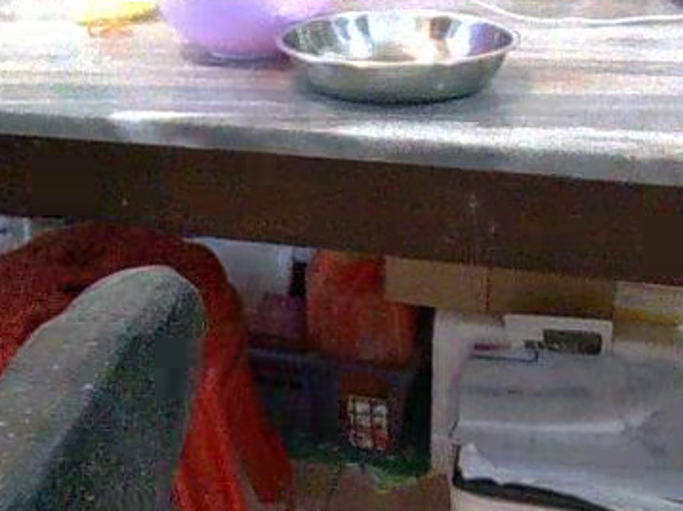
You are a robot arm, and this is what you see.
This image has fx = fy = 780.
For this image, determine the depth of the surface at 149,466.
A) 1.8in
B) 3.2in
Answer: B
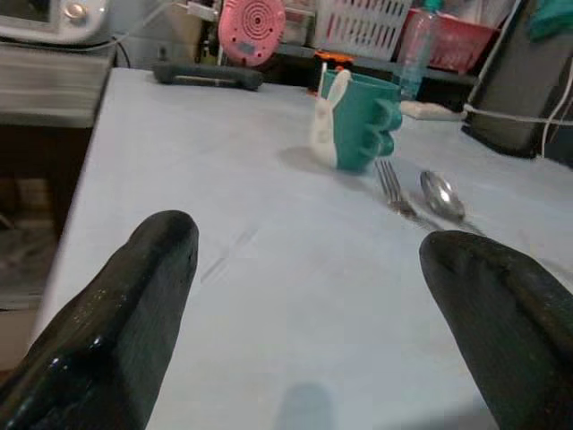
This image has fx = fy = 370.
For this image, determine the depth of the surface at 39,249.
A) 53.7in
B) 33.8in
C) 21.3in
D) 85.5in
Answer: B
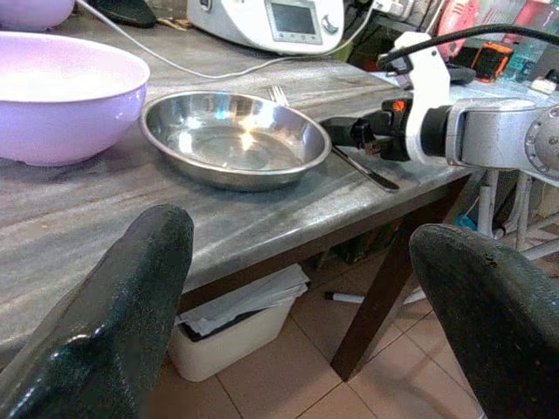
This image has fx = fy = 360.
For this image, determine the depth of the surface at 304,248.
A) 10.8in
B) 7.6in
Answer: A
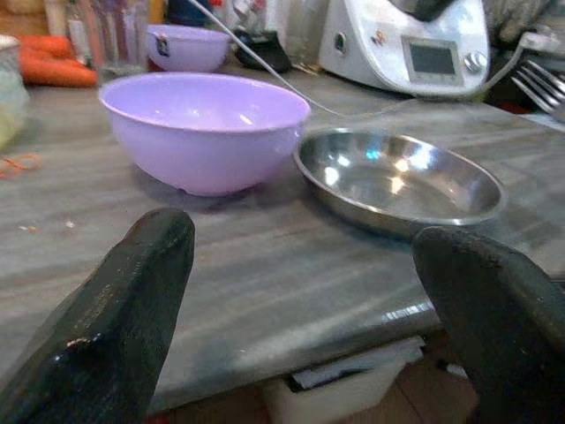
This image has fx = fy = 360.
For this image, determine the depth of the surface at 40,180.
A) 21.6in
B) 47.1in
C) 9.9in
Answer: C
